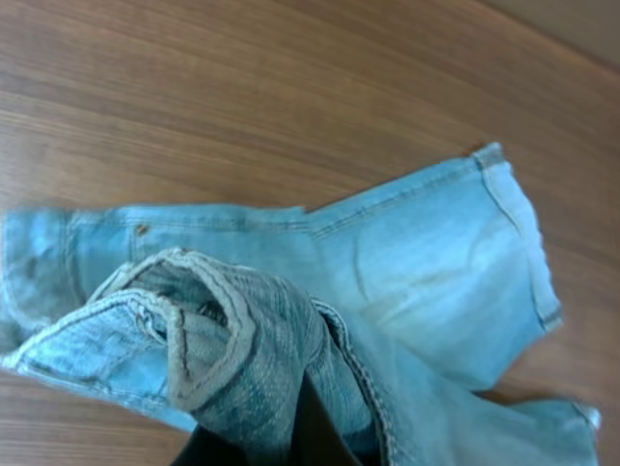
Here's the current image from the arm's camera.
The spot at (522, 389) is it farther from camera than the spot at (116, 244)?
Yes
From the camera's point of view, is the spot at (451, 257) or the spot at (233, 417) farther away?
The more distant is the spot at (451, 257).
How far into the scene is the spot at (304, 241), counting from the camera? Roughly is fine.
That's 37 centimeters.
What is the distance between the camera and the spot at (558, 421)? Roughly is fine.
Close to 45 centimeters.
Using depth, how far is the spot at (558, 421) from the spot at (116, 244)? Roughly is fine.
45 centimeters or so.
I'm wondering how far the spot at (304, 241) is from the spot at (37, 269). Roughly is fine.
Close to 21 centimeters.
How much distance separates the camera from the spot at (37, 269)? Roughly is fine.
The spot at (37, 269) sits about 29 centimeters away.
